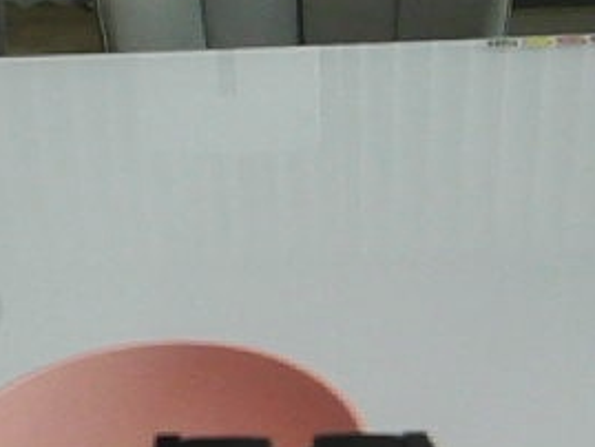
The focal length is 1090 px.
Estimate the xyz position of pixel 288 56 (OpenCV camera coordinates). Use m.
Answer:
(-0.007, -0.139, 0.904)

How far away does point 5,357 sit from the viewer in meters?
0.490

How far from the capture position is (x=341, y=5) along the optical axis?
4.236 ft

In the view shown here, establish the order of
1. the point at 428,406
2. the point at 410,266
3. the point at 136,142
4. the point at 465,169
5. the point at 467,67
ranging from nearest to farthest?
1. the point at 428,406
2. the point at 410,266
3. the point at 465,169
4. the point at 136,142
5. the point at 467,67

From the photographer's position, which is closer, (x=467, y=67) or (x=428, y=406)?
(x=428, y=406)

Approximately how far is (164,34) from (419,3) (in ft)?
0.958

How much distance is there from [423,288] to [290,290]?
2.59 inches

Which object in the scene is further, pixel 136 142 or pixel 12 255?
pixel 136 142

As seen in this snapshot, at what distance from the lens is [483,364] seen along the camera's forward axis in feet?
1.571

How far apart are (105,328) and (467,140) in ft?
1.022

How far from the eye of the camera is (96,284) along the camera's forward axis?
21.73 inches

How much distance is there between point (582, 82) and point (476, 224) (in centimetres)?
26.5

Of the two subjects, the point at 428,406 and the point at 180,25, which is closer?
the point at 428,406

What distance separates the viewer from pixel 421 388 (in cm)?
46.4

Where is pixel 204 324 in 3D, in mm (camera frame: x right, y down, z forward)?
(-44, 48, 515)

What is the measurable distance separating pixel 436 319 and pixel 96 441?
0.664 feet

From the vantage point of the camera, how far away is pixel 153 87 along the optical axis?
83.7 centimetres

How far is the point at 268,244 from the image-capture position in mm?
590

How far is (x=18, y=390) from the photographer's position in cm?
35.3

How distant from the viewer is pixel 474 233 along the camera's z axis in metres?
0.597

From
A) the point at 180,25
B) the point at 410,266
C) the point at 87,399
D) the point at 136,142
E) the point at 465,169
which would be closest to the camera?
the point at 87,399

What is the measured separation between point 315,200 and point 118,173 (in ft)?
0.433

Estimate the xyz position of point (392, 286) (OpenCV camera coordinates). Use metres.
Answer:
(0.047, 0.031, 0.544)
